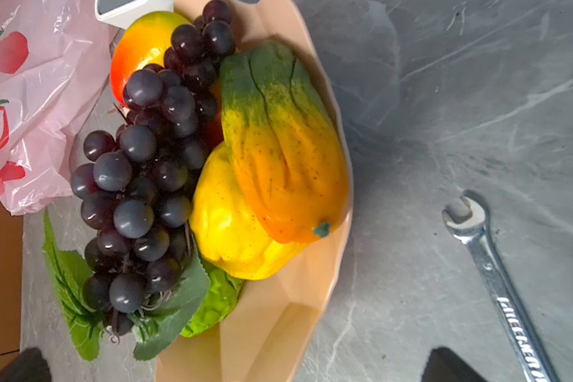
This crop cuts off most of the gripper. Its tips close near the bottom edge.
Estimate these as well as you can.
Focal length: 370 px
The small metal wrench closer than 10 cm to the fingertips? Answer in JSON. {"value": false}
